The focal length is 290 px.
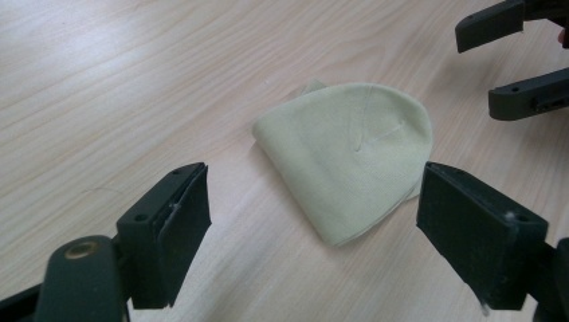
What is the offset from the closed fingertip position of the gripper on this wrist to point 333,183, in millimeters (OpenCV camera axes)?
(17, 6, 47)

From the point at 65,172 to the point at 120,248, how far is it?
125 mm

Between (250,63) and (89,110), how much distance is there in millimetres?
112

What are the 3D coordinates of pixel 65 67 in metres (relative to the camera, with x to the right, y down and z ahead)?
(-0.145, -0.062, 0.192)

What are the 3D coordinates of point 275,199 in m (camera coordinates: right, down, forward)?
(-0.004, 0.022, 0.168)

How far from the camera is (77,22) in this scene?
21.3 centimetres

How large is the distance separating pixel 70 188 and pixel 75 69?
0.291ft

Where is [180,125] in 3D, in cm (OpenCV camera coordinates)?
(-6.5, -2.2, 18.4)

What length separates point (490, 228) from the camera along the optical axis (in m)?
0.068

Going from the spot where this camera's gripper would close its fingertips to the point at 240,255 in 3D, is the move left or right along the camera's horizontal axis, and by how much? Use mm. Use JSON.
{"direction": "left", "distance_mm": 33}

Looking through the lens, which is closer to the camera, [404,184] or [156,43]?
[404,184]

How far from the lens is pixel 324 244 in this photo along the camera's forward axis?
0.159 metres

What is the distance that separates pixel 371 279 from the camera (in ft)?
0.505

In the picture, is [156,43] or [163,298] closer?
[163,298]

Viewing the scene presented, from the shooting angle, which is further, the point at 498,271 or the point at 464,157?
the point at 464,157

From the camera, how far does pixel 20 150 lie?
0.160 m

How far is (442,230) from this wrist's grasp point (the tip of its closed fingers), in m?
0.047

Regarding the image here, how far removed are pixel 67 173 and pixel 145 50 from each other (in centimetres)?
10.3

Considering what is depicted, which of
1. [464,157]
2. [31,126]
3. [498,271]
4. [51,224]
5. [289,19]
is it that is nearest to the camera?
[498,271]

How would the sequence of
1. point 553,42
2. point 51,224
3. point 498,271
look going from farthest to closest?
point 553,42, point 51,224, point 498,271

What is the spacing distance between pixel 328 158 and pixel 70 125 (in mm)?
154

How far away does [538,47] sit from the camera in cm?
29.4

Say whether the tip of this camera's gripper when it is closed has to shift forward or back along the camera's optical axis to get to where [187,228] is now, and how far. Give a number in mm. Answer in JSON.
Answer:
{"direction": "back", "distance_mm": 30}

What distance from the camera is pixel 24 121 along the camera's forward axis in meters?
0.169

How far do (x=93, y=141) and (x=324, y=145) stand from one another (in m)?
0.135

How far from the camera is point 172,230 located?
0.072m

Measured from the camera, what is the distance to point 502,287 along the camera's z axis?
0.067m
